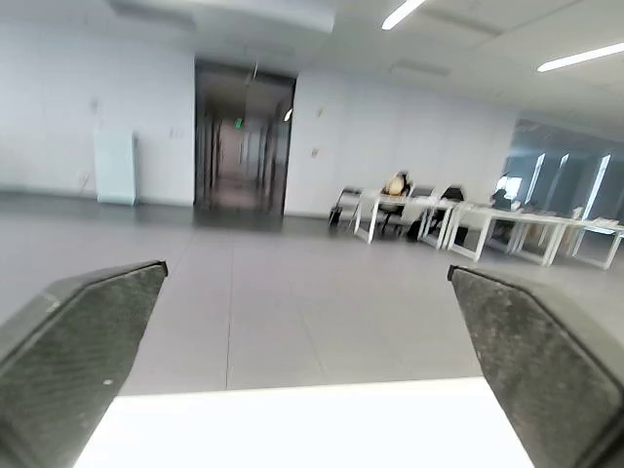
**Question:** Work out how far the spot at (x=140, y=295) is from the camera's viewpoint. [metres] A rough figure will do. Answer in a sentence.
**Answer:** The scene depth at the spot at (x=140, y=295) is 0.09 m.

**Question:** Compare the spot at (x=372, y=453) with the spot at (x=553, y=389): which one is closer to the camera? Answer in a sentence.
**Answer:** Of the spot at (x=372, y=453) and the spot at (x=553, y=389), the one in front from the camera's view is the spot at (x=553, y=389).

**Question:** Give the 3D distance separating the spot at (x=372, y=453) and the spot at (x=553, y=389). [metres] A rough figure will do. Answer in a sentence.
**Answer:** The straight-line distance between the spot at (x=372, y=453) and the spot at (x=553, y=389) is 0.33 m.

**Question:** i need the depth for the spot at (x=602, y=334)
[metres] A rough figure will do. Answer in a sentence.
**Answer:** In camera coordinates, the spot at (x=602, y=334) has a depth of 0.05 m.

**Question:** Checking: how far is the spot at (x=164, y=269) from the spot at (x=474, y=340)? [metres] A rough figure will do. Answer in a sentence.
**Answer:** The estimated distance from the spot at (x=474, y=340) to the spot at (x=164, y=269) is 0.10 m.

